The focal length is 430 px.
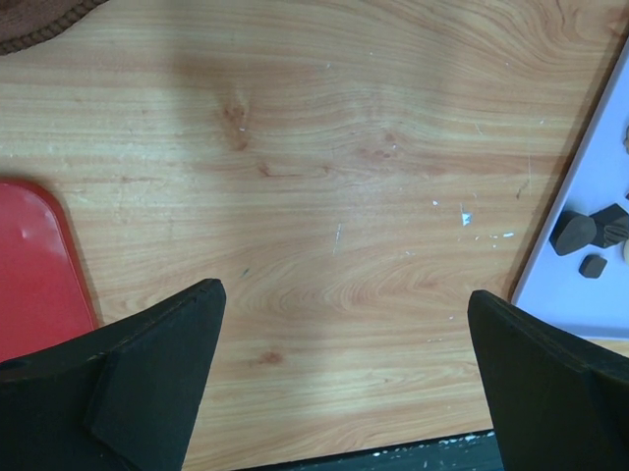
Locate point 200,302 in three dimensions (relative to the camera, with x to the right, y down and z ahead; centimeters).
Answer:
(-3.4, 2.0, 12.9)

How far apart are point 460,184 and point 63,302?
26.2 centimetres

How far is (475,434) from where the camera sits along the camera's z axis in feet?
1.316

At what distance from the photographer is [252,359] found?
312 mm

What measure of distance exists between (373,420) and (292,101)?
0.274 metres

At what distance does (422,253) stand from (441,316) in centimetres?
6.4

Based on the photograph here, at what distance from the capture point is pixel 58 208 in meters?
0.238

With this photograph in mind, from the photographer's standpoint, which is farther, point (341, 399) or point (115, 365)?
point (341, 399)

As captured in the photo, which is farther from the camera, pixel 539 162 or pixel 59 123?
pixel 539 162

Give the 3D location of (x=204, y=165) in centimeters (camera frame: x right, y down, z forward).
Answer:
(-6.2, -4.0, 24.8)

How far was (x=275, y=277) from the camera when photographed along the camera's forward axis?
0.287 m

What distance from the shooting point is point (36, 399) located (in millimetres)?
63

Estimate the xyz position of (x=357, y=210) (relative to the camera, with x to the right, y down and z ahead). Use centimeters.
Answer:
(2.8, -1.6, 27.6)

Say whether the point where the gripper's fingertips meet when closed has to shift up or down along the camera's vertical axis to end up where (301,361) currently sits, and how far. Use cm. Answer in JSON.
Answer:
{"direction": "down", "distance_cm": 7.5}

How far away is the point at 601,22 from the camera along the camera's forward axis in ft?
0.826

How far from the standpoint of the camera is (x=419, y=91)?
0.823ft

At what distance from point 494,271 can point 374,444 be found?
192 mm

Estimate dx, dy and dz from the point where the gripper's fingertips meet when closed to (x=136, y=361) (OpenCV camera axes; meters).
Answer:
(-0.048, 0.006, -0.057)

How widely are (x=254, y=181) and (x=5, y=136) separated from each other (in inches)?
4.92

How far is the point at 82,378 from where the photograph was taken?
0.074 metres

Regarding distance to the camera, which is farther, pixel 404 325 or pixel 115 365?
pixel 404 325

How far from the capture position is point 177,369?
4.41 inches

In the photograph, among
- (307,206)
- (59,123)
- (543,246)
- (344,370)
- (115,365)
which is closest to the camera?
(115,365)

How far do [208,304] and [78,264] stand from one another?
6.31 inches

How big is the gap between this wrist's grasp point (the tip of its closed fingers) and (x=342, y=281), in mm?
150

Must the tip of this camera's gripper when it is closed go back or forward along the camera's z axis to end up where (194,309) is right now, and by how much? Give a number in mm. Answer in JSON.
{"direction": "back", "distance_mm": 25}

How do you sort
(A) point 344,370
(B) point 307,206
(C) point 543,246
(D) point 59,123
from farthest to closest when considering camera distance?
(A) point 344,370 → (C) point 543,246 → (B) point 307,206 → (D) point 59,123
